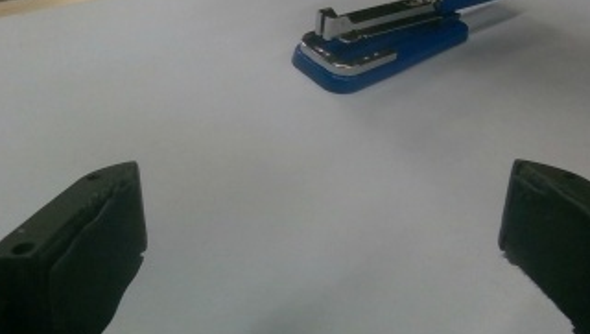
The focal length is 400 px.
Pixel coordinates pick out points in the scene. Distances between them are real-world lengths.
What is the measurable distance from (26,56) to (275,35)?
0.582 ft

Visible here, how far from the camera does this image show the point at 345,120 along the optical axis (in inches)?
9.13

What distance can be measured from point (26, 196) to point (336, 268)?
14.7cm

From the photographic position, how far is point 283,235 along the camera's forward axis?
0.573 feet

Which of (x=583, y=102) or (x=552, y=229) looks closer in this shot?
(x=552, y=229)

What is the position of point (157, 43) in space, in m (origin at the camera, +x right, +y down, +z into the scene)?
(-0.101, -0.091, 0.288)

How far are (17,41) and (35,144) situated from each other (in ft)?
0.42

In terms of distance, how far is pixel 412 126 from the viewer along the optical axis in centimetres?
23.0

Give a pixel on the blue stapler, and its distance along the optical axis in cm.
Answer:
(406, 30), 27.4 cm

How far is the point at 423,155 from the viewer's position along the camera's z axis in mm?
213

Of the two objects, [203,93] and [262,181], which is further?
[203,93]

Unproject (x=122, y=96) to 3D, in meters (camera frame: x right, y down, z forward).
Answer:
(-0.106, -0.043, 0.241)

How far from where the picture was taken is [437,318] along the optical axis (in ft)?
0.50

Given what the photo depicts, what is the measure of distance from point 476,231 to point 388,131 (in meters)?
0.07

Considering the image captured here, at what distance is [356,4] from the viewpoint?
0.35m

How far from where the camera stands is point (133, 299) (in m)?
0.15

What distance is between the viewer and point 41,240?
0.201 feet

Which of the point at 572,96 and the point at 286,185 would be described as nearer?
the point at 286,185
